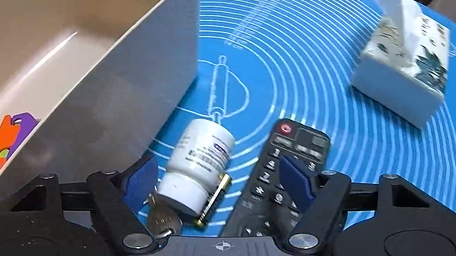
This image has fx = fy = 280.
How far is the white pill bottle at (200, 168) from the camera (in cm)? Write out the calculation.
Actual span ≈ 3.6 cm
Edge pixels: (171, 154), (219, 178)
Span in the image = √((219 - 171)² + (178 - 154)²) = 54 px
Distance = focal length · actual span / span in the image = 280 · 3.6 / 54 = 18.7 cm
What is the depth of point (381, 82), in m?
0.23
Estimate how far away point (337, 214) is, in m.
0.07
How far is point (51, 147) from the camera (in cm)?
10.2
